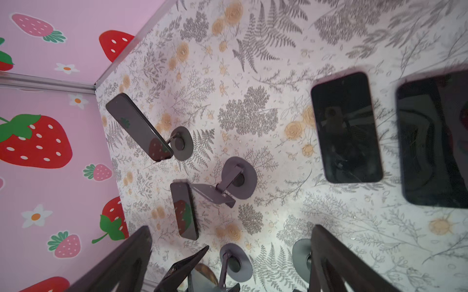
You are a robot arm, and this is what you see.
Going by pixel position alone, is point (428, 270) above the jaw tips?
No

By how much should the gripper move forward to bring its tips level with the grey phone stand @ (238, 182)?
Approx. 0.213 metres

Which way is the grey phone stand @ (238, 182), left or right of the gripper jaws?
Right

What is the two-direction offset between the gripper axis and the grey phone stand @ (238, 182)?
Right: 0.013 metres and down: 0.135 metres

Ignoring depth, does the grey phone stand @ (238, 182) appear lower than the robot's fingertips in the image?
No

